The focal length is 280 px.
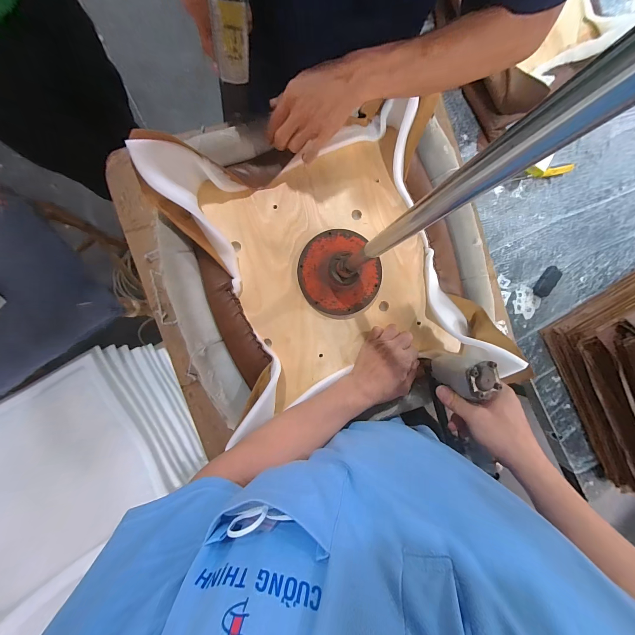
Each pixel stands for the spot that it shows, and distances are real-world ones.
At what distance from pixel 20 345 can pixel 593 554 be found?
1.248 meters

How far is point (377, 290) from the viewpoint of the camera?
1.617 feet

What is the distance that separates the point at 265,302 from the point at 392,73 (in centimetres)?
36.7

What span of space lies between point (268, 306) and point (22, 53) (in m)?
0.876

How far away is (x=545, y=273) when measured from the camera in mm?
940

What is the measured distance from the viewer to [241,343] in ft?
1.498

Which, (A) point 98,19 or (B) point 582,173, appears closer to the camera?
(B) point 582,173

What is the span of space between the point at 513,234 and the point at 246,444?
40.68 inches

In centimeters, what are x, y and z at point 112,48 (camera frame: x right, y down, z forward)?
(-111.2, -145.9, 150.5)

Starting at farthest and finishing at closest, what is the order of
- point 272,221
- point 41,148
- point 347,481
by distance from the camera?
point 41,148
point 272,221
point 347,481

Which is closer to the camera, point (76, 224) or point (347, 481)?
point (347, 481)

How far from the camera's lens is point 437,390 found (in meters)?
0.414

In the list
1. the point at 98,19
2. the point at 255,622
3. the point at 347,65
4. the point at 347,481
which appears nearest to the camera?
the point at 255,622

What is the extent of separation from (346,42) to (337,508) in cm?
60.4

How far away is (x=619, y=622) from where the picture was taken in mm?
153

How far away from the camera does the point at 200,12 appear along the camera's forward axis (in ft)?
1.180

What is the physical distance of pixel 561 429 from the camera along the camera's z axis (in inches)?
37.82

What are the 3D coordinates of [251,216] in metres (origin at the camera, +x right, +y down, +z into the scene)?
(-0.112, -0.173, 0.473)

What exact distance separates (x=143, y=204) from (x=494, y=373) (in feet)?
2.018

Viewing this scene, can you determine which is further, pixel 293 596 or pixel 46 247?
pixel 46 247

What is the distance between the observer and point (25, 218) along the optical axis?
0.748m

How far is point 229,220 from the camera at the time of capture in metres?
0.467

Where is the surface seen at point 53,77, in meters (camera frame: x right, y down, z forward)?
(-0.693, -0.632, 0.729)
